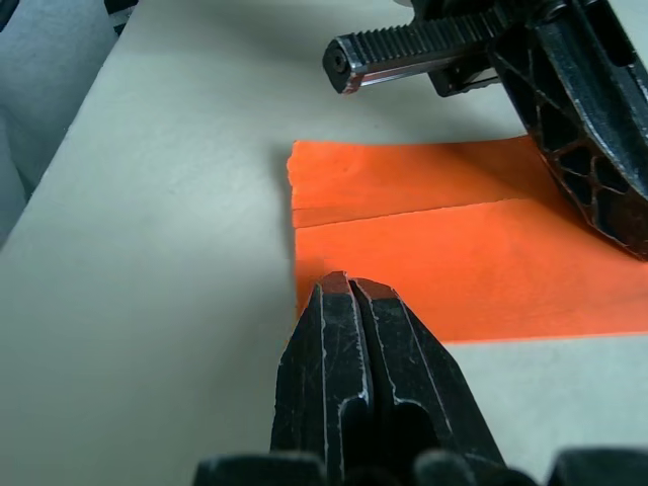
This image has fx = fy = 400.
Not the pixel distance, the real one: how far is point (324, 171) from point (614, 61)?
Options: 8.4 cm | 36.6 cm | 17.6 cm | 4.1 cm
8.4 cm
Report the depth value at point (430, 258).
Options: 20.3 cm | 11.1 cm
11.1 cm
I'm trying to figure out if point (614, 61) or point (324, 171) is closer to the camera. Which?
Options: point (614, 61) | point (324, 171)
point (614, 61)
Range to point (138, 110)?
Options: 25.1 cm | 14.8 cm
14.8 cm
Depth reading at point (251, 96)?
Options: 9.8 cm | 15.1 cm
15.1 cm
